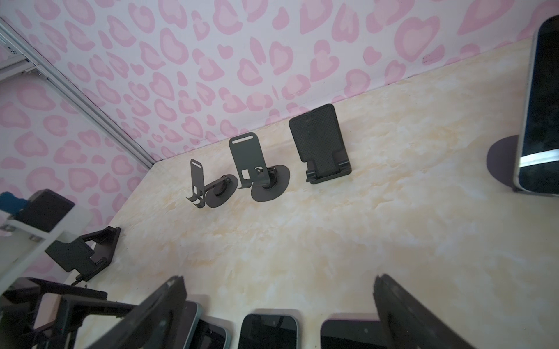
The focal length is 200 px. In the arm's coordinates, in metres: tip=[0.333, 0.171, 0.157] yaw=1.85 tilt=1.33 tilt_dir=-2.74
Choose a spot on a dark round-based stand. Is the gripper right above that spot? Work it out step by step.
Dark round-based stand: at (501, 160)
Where the gripper would land: (343, 341)
Error right in the picture ≈ 0.217 m
Error up in the picture ≈ 0.141 m
Picture right, in the arm's axes = (cos(yaw), sin(yaw)) = (cos(1.85), sin(1.85)) = (-0.276, 0.961)
Picture up, in the arm's axes = (-sin(yaw), cos(yaw)) = (-0.961, -0.276)
Move = error right × picture right + error up × picture up = 0.217 × (-0.276, 0.961) + 0.141 × (-0.961, -0.276) = (-0.195, 0.170) m
New position = tip + move = (0.333, 0.171) + (-0.195, 0.170) = (0.138, 0.341) m
Distance to move = √((-0.195)² + 0.170²) = 0.259 m
Lined up (within 0.02 m)? 0.259 ≥ 0.02, so no
